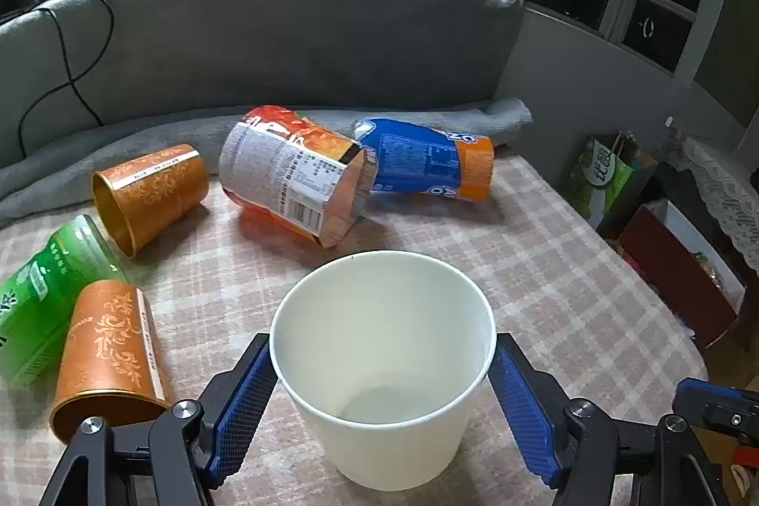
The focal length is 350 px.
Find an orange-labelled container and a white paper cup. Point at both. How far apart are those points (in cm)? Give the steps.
Orange-labelled container: pixel (294, 175), depth ≈ 21.1 cm
White paper cup: pixel (385, 369), depth ≈ 16.4 cm
Offset in the image plane ≈ 11.8 cm
Depth offset = 21.1 - 16.4 = 4.7 cm
Distance = √(offset in the image plane² + depth offset²) = √(11.8² + 4.7²) = 12.7 cm
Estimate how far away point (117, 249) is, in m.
0.219
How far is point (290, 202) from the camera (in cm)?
21.6
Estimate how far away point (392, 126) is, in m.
0.276
